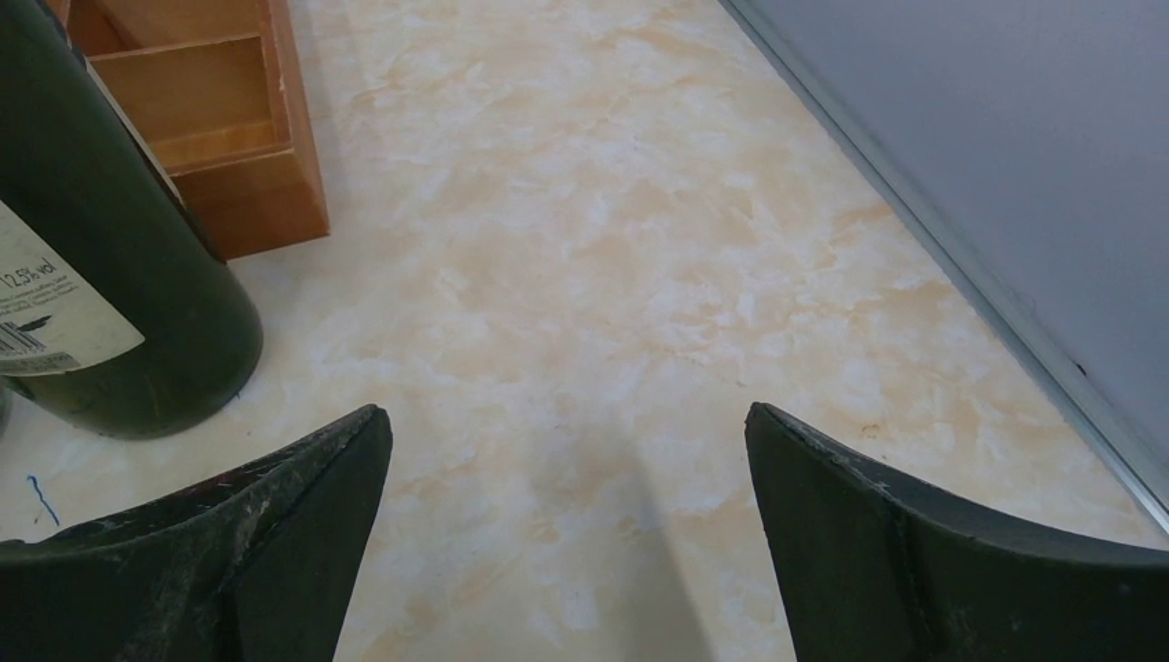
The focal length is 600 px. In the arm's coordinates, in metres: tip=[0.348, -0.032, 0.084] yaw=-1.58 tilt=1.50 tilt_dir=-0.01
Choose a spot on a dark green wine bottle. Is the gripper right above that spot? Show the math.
Dark green wine bottle: pixel (131, 341)
Going straight down, the gripper lands at: (567, 518)
Offset right in the image ≈ -0.131 m
Offset up in the image ≈ 0.032 m
Image right, in the arm's axes = (cos(yaw), sin(yaw)) = (cos(-1.58), sin(-1.58)) = (-0.009, -1.000)
Image up, in the arm's axes = (-sin(yaw), cos(yaw)) = (1.000, -0.009)
Move = offset right × image right + offset up × image up = -0.131 × (-0.009, -1.000) + 0.032 × (1.000, -0.009) = (0.033, 0.131) m
Target = tip + move = (0.348, -0.032) + (0.033, 0.131) = (0.381, 0.099) m
Distance to move = √(0.033² + 0.131²) = 0.135 m
Lined up (within 0.02 m)? 0.135 ≥ 0.02, so no
